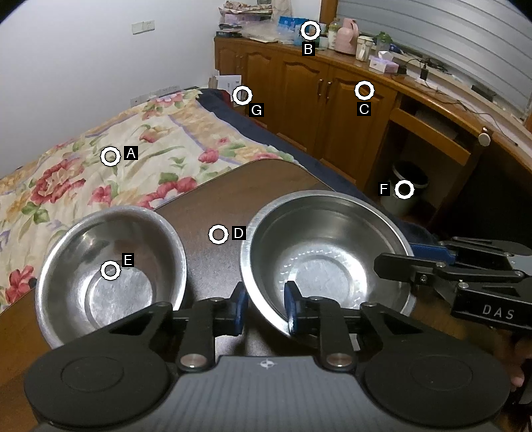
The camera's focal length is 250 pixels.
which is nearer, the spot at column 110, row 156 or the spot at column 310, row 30 the spot at column 110, row 156
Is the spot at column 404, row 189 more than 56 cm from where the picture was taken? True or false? true
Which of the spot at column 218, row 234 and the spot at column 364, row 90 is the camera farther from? the spot at column 364, row 90
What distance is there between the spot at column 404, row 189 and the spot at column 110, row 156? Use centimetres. 137.0 cm
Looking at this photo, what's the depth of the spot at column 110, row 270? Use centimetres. 17.5 cm
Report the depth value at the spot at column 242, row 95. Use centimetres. 154.4 cm
